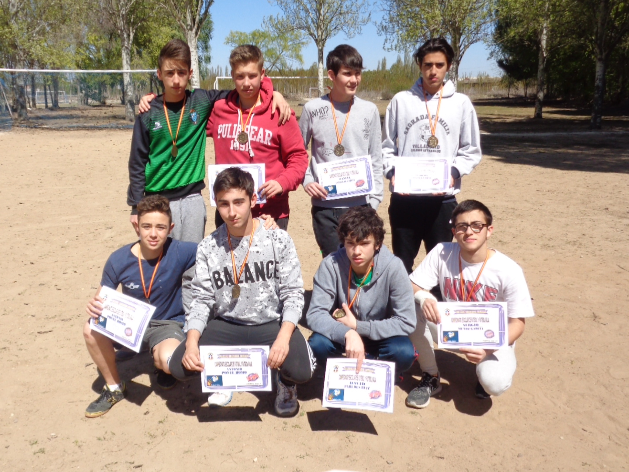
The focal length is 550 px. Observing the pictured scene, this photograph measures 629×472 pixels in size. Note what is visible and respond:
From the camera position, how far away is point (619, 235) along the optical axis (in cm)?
720

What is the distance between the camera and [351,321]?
3.43 m

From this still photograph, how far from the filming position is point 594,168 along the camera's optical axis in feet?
40.9

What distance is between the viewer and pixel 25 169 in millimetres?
11849

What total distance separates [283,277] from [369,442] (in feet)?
3.55

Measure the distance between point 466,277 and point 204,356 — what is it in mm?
1715

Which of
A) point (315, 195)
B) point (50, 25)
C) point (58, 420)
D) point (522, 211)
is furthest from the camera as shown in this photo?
point (50, 25)

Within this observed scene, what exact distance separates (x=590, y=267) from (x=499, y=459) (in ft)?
12.0

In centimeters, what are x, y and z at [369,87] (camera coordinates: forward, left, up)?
(4543, -442, 1210)

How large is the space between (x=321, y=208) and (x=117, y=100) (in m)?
22.6

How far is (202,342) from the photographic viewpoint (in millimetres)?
3304

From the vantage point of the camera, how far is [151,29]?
32.7m

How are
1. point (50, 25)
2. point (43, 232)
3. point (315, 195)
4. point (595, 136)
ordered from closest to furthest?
1. point (315, 195)
2. point (43, 232)
3. point (595, 136)
4. point (50, 25)

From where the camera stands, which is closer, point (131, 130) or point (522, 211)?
point (522, 211)

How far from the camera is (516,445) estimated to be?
10.5 feet

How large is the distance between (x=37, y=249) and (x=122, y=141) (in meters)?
11.8

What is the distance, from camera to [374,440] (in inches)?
127

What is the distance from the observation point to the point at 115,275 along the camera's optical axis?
11.6ft

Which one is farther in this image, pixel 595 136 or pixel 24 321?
pixel 595 136

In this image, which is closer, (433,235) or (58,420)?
(58,420)

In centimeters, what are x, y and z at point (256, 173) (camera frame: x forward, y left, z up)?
(367, 39, 42)

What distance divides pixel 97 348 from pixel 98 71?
19.3m

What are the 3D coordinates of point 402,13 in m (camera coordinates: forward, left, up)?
(27.85, -4.35, 11.06)
